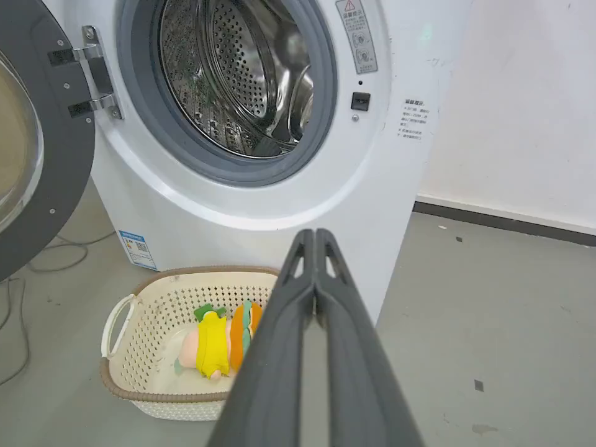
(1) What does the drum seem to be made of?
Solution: The drum seems to be made of shiny metal.
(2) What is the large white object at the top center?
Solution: A front-loading washing machine
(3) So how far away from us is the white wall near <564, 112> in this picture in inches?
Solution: roughly 28.2 inches
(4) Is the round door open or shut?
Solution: Wide open
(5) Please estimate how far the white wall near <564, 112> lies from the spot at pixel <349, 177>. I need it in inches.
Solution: roughly 26.8 inches
